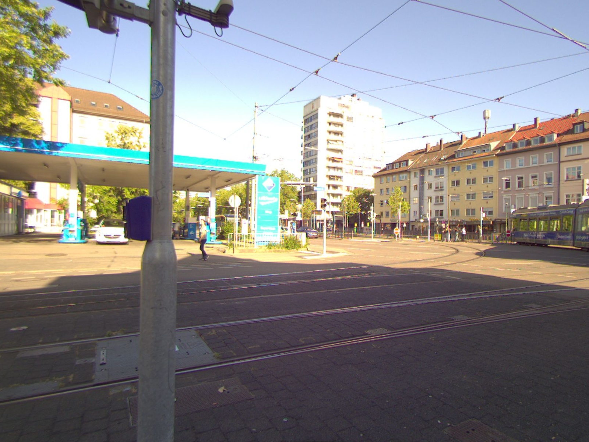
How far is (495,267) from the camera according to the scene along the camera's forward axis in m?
11.7

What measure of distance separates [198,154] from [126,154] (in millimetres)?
3898

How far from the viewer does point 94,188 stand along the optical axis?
1645 inches

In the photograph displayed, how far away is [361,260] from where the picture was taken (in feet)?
46.0

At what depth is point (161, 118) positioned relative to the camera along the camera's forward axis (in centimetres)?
171

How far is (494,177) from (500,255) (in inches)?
2074

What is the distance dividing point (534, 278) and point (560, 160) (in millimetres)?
55388

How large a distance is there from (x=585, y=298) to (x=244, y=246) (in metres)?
14.3

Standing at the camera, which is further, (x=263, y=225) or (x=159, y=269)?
(x=263, y=225)

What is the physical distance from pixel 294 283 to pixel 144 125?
6823 millimetres

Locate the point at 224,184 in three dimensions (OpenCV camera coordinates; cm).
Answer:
(-611, -308, 3234)

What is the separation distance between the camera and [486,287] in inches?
315

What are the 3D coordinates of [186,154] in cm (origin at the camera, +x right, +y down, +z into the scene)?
(-644, -380, 2214)

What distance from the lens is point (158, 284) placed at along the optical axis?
314 inches

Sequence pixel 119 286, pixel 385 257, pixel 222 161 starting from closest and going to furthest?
pixel 119 286 → pixel 385 257 → pixel 222 161

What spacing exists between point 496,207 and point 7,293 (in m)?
67.8

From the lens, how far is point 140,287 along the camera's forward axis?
7.85m

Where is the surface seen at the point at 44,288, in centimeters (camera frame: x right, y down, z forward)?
(-492, 129, 747)

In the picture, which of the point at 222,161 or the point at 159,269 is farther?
the point at 222,161

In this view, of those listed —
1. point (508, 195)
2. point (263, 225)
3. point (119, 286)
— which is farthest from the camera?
point (508, 195)

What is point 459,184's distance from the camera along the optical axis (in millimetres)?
67947

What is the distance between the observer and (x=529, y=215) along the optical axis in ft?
104

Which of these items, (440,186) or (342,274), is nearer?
(342,274)
